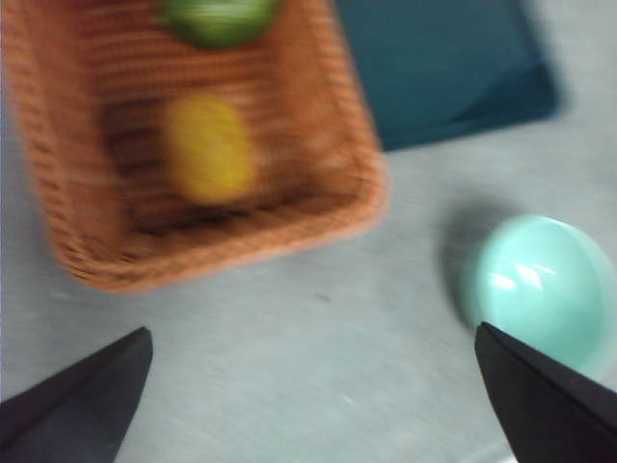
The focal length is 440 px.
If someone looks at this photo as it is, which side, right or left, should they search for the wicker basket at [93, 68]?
Left.
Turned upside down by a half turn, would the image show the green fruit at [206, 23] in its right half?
Yes.
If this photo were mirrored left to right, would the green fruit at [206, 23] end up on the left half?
No.
